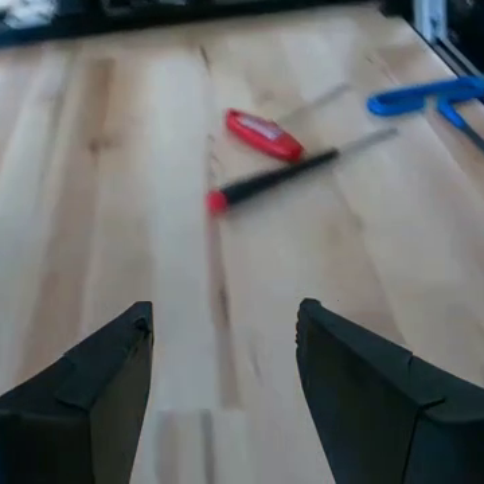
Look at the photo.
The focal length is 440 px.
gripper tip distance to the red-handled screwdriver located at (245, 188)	8 in.
